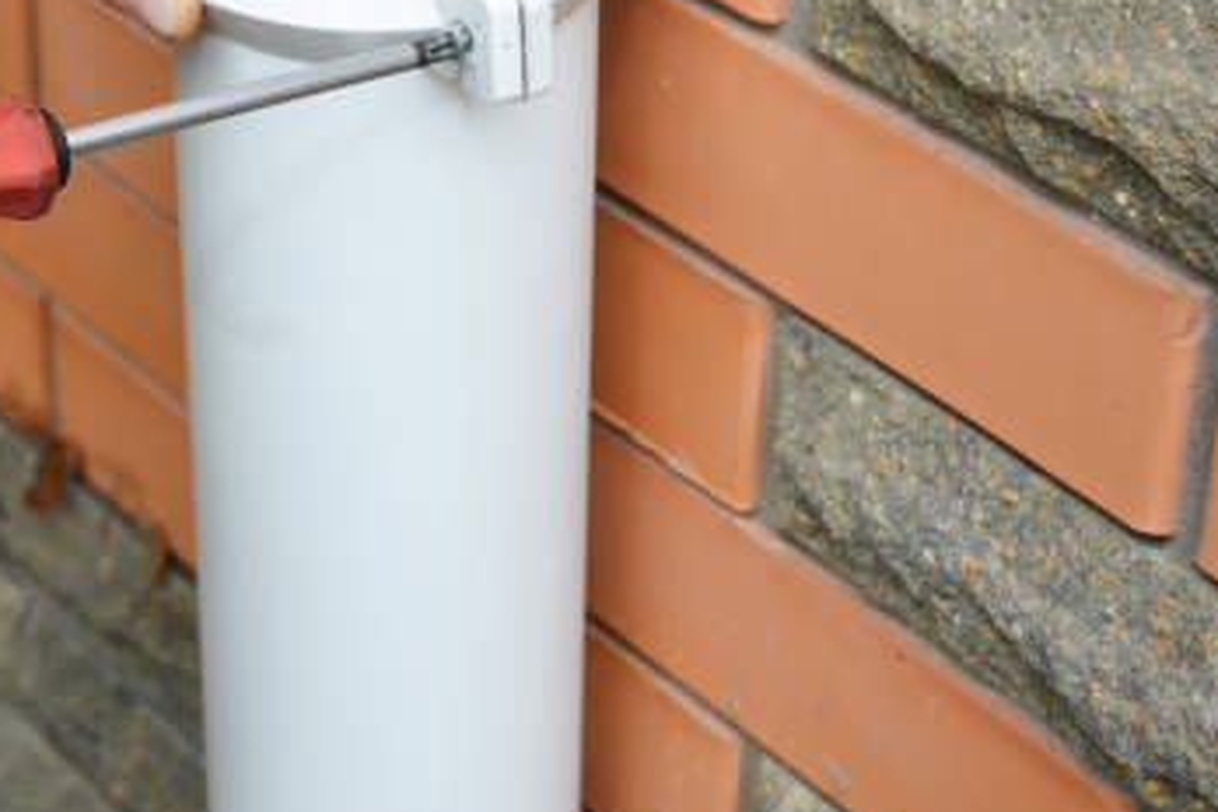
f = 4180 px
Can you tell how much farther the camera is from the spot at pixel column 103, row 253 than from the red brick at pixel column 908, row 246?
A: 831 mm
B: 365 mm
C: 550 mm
B
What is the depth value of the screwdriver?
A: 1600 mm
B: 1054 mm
B
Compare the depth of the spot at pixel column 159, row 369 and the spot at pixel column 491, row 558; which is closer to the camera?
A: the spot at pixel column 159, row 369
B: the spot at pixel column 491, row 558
B
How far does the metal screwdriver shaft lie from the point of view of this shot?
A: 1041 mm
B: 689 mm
A
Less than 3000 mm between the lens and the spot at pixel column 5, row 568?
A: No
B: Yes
B
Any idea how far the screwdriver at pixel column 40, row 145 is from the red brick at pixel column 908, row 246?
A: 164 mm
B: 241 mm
B
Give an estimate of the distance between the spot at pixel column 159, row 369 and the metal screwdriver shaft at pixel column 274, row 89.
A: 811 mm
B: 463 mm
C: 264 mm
B
